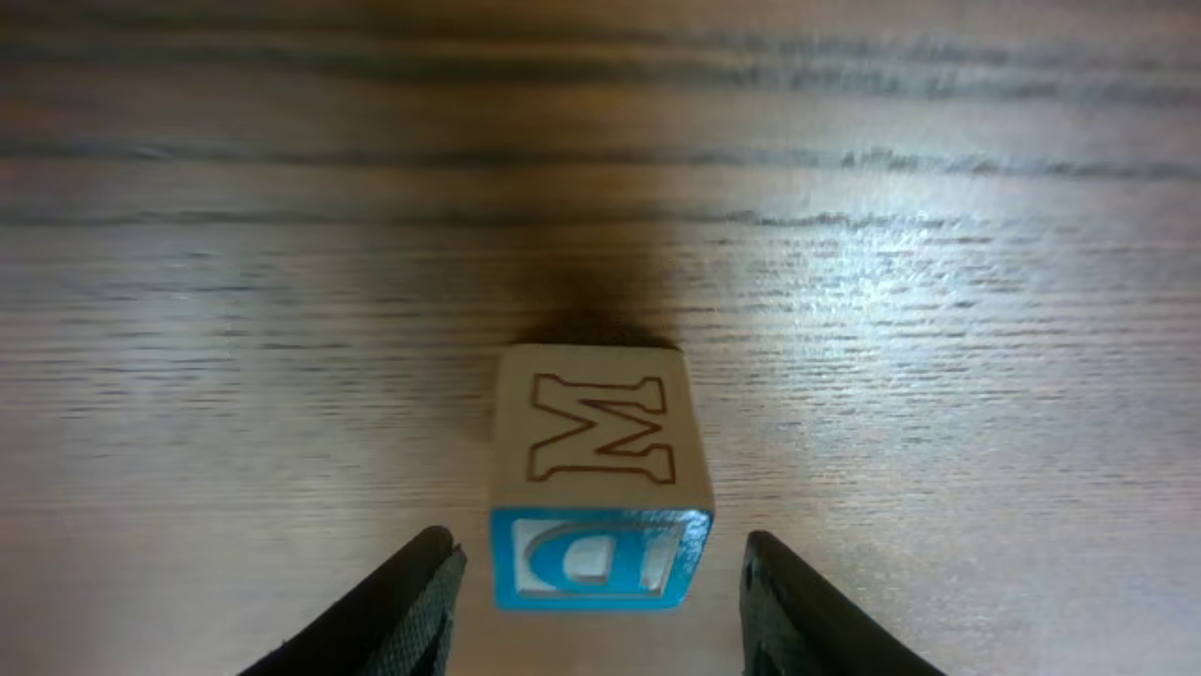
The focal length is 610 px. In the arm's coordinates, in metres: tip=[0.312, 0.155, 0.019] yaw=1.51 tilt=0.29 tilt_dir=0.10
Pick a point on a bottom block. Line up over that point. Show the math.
Bottom block: pixel (586, 560)
Where the gripper would land: (593, 559)
Offset right in the picture ≈ -0.001 m
Offset up in the picture ≈ 0.008 m
Picture right, in the arm's axes = (cos(yaw), sin(yaw)) = (cos(1.51), sin(1.51)) = (0.061, 0.998)
Picture up, in the arm's axes = (-sin(yaw), cos(yaw)) = (-0.998, 0.061)
Move = offset right · picture right + offset up · picture up = -0.001 · (0.061, 0.998) + 0.008 · (-0.998, 0.061) = (-0.008, -0.001) m
New position = tip + move = (0.312, 0.155) + (-0.008, -0.001) = (0.304, 0.154) m
Distance to move = √((-0.008)² + (-0.001)²) = 0.008 m
Lined up before moving (within 0.02 m)? 0.008 < 0.02, so yes
